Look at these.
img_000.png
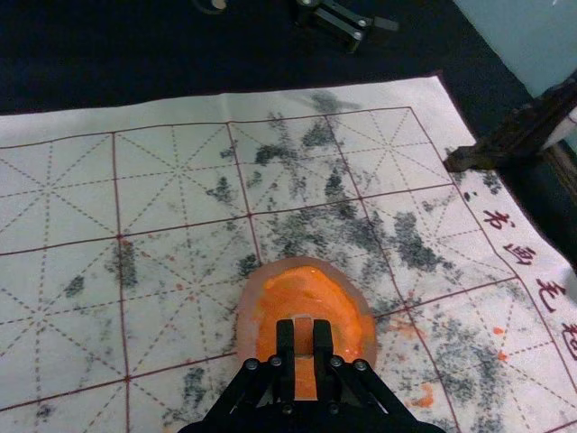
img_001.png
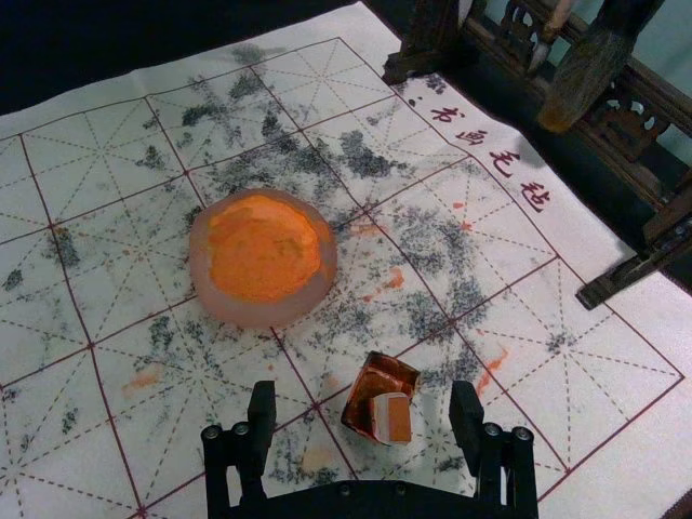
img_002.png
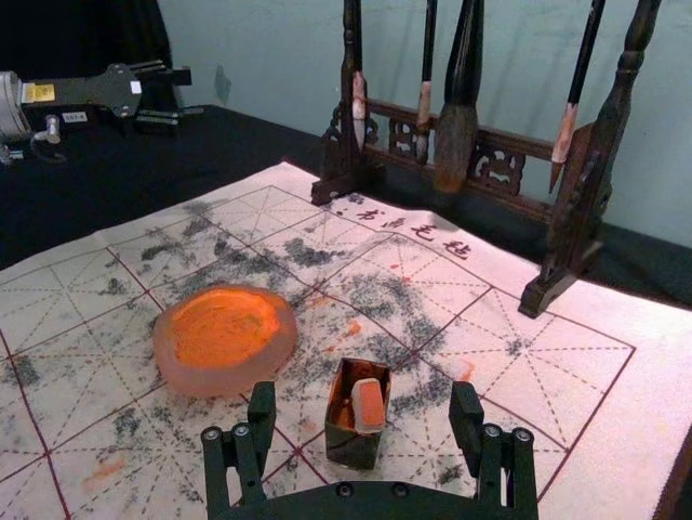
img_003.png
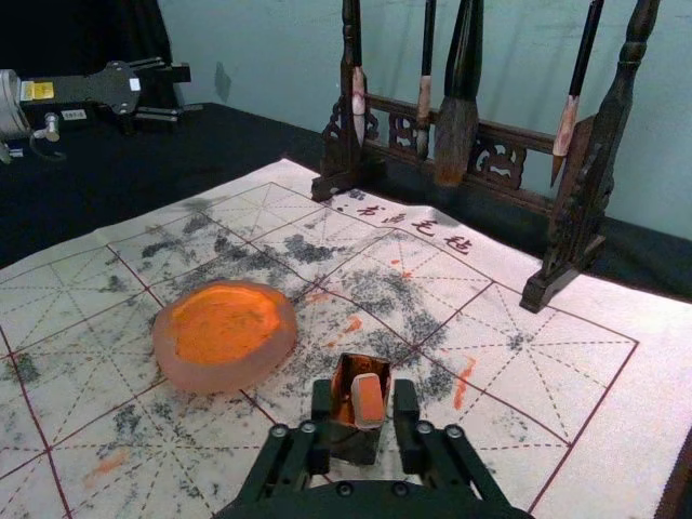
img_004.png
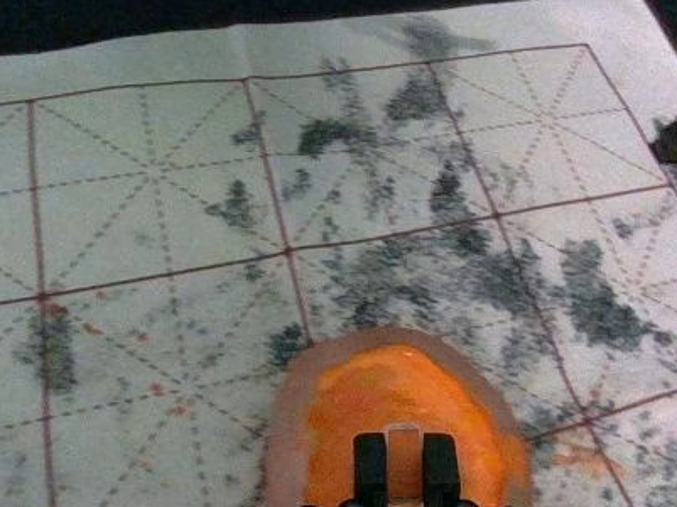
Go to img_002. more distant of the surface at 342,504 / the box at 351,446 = the box at 351,446
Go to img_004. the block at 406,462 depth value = 153 mm
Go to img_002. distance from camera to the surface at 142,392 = 263 mm
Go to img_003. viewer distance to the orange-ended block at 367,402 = 156 mm
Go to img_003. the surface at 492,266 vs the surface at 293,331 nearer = the surface at 293,331
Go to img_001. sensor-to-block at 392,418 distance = 186 mm
